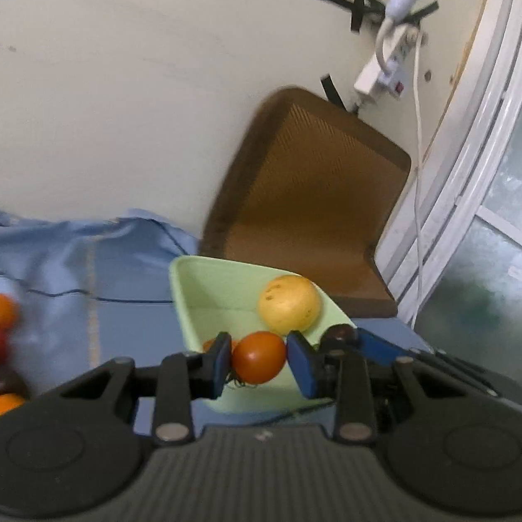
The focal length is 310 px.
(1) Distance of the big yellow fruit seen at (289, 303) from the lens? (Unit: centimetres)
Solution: 29.7 centimetres
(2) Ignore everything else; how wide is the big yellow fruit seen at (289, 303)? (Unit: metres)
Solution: 0.063 metres
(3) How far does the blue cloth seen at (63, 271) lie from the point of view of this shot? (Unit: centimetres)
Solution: 26.3 centimetres
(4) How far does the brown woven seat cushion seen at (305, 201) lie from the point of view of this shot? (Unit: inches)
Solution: 17.6 inches
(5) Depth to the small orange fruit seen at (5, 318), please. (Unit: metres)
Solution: 0.167 metres
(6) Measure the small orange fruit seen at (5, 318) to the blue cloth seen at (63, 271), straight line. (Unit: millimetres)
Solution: 102 millimetres
